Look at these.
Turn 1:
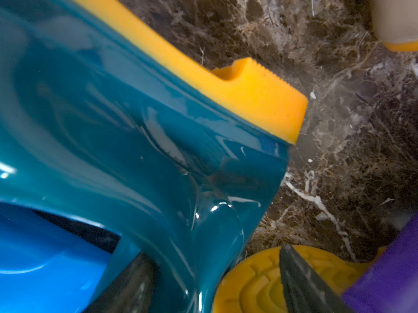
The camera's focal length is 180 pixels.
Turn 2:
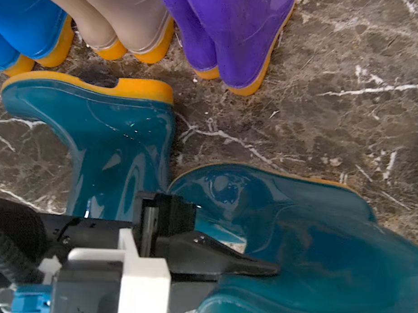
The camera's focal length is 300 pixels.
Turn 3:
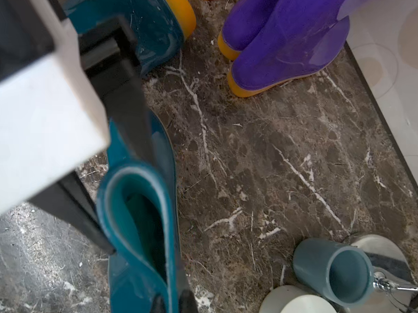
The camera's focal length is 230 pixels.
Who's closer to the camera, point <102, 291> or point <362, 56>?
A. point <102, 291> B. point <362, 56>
A
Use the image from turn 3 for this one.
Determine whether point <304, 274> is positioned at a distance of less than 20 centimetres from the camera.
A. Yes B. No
B
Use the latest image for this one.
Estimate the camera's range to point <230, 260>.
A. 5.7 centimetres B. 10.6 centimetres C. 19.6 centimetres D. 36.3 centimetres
D
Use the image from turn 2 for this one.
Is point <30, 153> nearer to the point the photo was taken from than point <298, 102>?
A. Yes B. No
B
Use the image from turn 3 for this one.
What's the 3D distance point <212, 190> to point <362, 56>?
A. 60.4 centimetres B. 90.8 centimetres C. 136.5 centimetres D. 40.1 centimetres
D
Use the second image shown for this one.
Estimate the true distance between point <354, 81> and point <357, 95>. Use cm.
2.3 centimetres
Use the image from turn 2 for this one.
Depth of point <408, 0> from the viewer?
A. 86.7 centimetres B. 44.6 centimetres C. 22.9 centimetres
B
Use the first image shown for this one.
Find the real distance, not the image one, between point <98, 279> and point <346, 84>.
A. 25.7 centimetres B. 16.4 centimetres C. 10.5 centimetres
A
